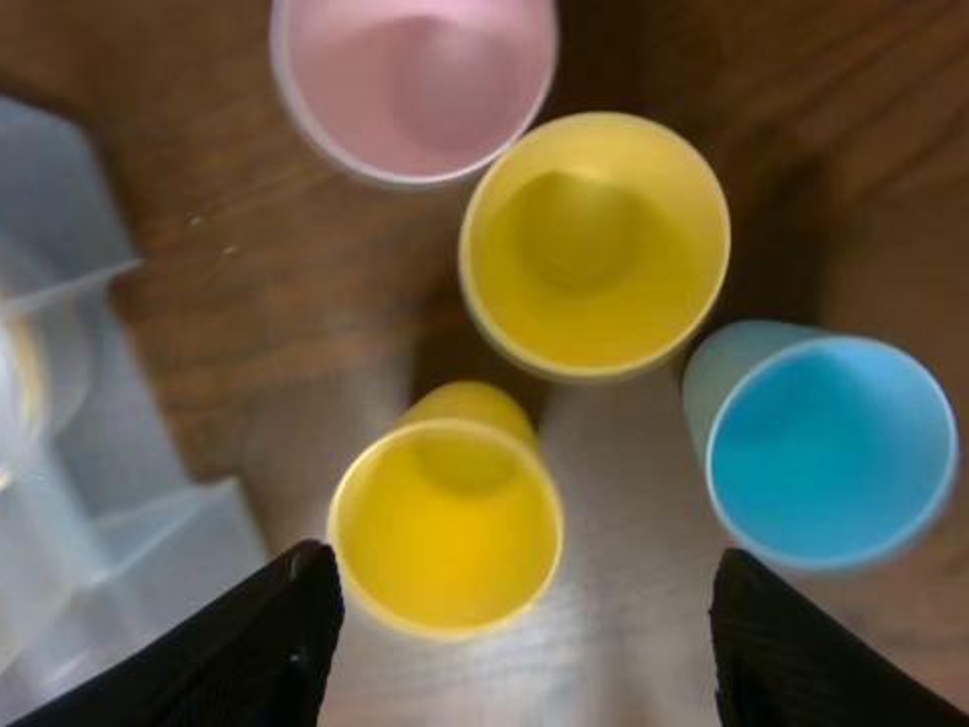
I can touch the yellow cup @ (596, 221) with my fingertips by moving 3.1 cm to the right, 1.2 cm up and 19.3 cm forward.
